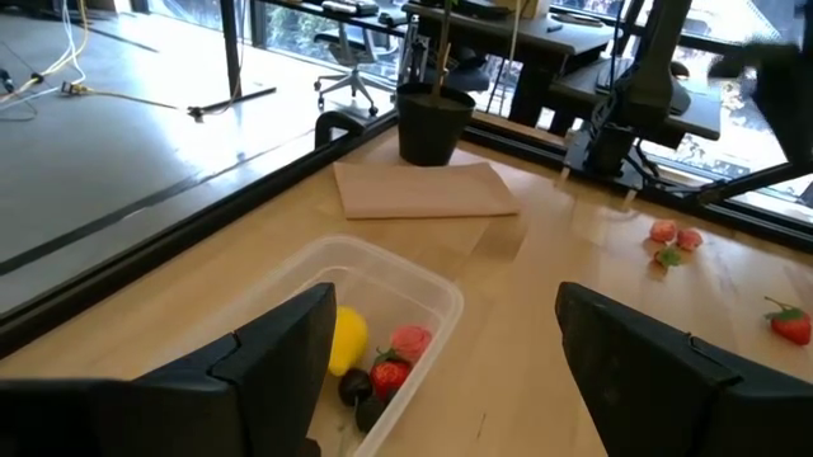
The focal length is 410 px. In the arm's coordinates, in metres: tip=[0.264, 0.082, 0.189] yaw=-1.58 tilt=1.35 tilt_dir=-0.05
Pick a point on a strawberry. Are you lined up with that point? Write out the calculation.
Strawberry: pixel (390, 372)
Spot straight below the gripper: below the image
Gap right in the image ≈ 0.005 m
Gap up in the image ≈ 0.104 m
Image right, in the arm's axes = (cos(yaw), sin(yaw)) = (cos(-1.58), sin(-1.58)) = (-0.009, -1.000)
Image up, in the arm's axes = (-sin(yaw), cos(yaw)) = (1.000, -0.009)
Move = gap right * image right + gap up * image up = 0.005 * (-0.009, -1.000) + 0.104 * (1.000, -0.009) = (0.104, -0.006) m
Target = tip + move = (0.264, 0.082) + (0.104, -0.006) = (0.368, 0.076) m
Distance to move = sqrt(0.104^2 + (-0.006)^2) = 0.104 m
Lined up (within 0.02 m)? 0.104 >= 0.02, so no
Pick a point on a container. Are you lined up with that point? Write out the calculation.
Container: pixel (396, 292)
Spot straight below the gripper: below the image
Gap right in the image ≈ 0.004 m
Gap up in the image ≈ 0.155 m
Image right, in the arm's axes = (cos(yaw), sin(yaw)) = (cos(-1.58), sin(-1.58)) = (-0.009, -1.000)
Image up, in the arm's axes = (-sin(yaw), cos(yaw)) = (1.000, -0.009)
Move = gap right * image right + gap up * image up = 0.004 * (-0.009, -1.000) + 0.155 * (1.000, -0.009) = (0.155, -0.005) m
Target = tip + move = (0.264, 0.082) + (0.155, -0.005) = (0.419, 0.077) m
Distance to move = sqrt(0.155^2 + (-0.005)^2) = 0.155 m
Lined up (within 0.02 m)? 0.155 >= 0.02, so no
